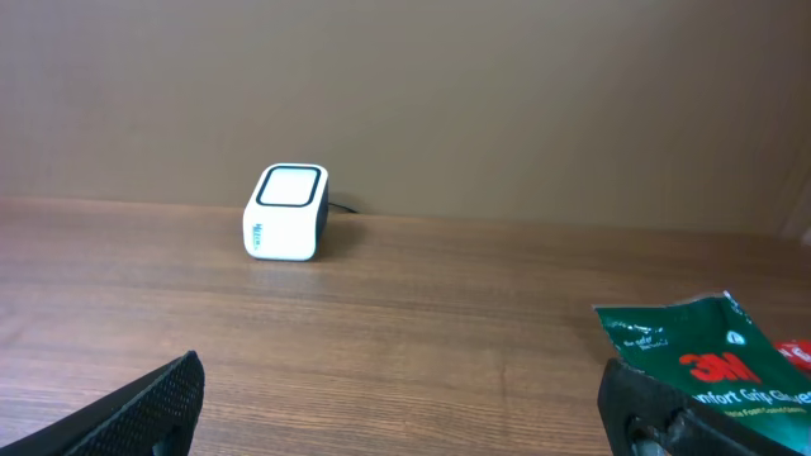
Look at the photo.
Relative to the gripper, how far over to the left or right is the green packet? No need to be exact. 10 inches right
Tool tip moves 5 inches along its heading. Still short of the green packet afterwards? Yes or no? yes
